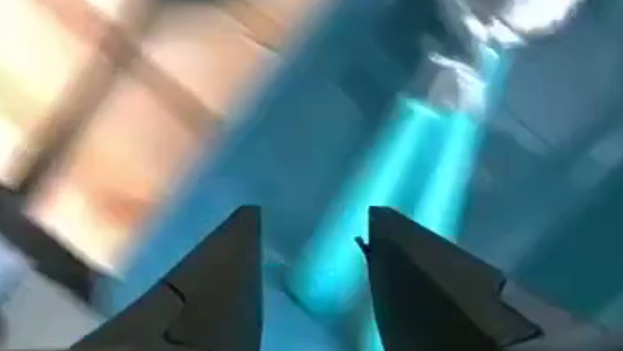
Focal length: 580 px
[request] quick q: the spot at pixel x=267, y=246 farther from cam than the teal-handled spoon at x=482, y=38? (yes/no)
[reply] yes
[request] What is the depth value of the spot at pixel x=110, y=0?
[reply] 217 millimeters
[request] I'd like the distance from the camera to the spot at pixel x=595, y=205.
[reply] 233 millimeters
